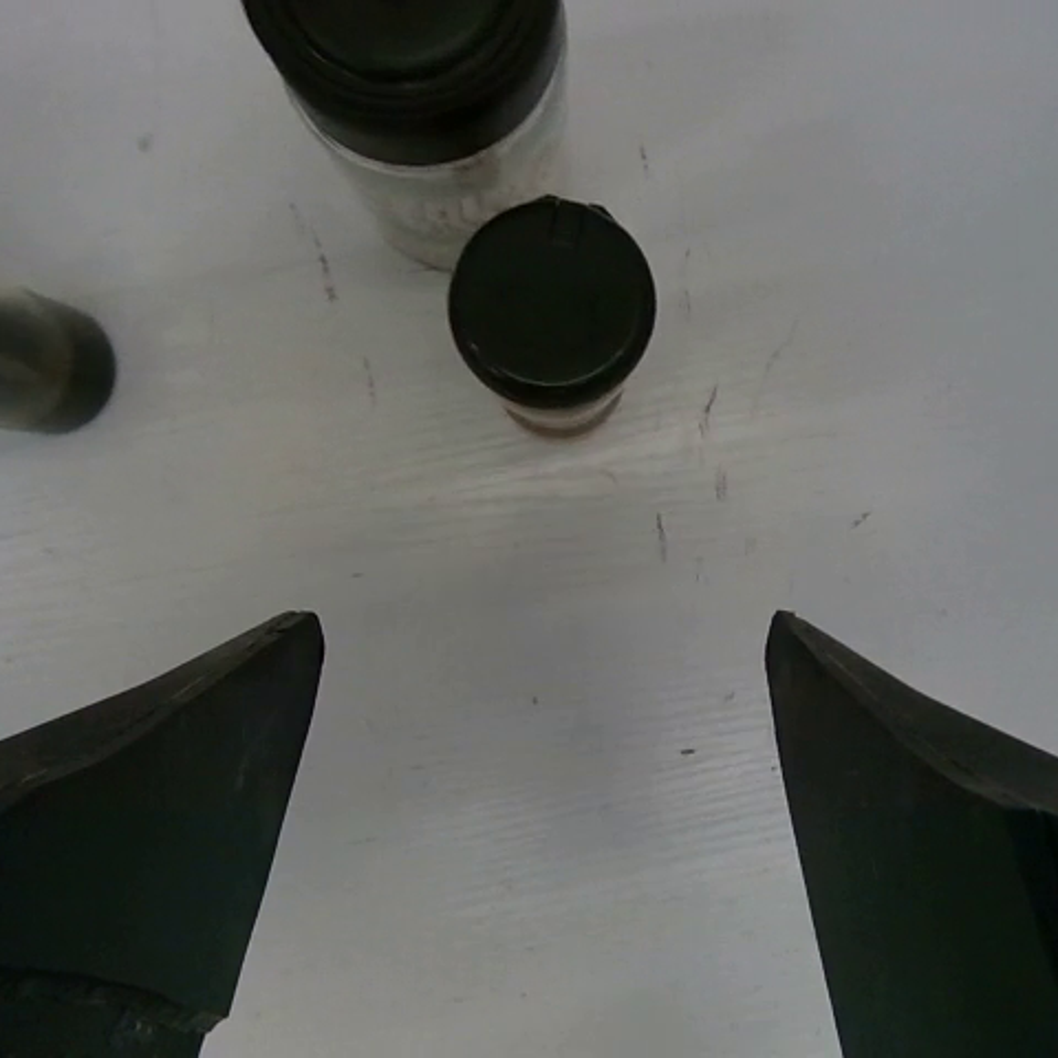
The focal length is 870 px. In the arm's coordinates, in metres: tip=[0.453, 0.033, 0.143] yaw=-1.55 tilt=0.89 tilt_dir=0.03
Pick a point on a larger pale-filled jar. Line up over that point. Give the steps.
Larger pale-filled jar: pixel (408, 100)
Spot straight below the gripper: (563, 596)
Offset right in the picture: about -0.027 m
Offset up in the picture: about 0.103 m
Picture right, in the arm's axes = (cos(yaw), sin(yaw)) = (cos(-1.55), sin(-1.55)) = (0.021, -1.000)
Picture up, in the arm's axes = (-sin(yaw), cos(yaw)) = (1.000, 0.021)
Move = offset right * picture right + offset up * picture up = -0.027 * (0.021, -1.000) + 0.103 * (1.000, 0.021) = (0.102, 0.029) m
Goal = tip + move = (0.453, 0.033) + (0.102, 0.029) = (0.555, 0.062) m
Distance to move = sqrt(0.102^2 + 0.029^2) = 0.106 m
Already lined up (within 0.02 m)? 0.106 >= 0.02, so no
